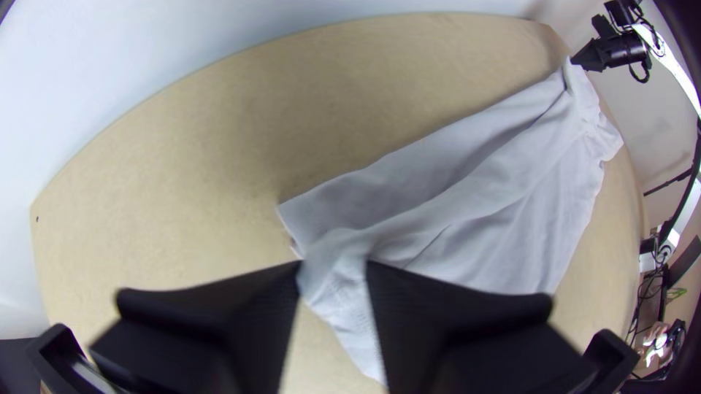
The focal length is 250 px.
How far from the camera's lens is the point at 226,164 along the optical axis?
16.6 centimetres

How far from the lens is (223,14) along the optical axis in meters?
0.16

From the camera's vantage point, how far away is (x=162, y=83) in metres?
0.18

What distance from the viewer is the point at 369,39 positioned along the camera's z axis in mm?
219

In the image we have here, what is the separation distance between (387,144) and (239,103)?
0.397 ft

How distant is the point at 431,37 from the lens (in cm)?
23.9

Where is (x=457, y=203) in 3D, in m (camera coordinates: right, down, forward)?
(0.088, 0.002, 0.166)

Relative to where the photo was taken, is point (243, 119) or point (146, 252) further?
point (243, 119)

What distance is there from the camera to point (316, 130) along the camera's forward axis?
0.18 meters

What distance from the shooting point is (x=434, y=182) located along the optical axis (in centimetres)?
18.1

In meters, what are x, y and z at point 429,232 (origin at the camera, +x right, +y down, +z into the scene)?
(0.063, 0.022, 0.159)

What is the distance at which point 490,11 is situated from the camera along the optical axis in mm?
326

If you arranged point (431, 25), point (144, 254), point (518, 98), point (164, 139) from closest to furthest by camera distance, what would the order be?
point (144, 254)
point (164, 139)
point (518, 98)
point (431, 25)

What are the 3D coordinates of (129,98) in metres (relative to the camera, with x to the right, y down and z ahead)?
(-0.197, -0.098, 0.167)

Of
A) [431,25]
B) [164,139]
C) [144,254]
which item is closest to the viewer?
[144,254]

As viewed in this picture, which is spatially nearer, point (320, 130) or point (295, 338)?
point (295, 338)

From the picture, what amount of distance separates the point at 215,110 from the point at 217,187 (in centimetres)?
6.6

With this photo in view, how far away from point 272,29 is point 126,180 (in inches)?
7.96

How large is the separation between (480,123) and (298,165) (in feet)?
0.56

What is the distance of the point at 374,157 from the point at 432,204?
0.06 m

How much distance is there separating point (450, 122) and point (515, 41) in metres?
0.32

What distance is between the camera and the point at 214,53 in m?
0.20
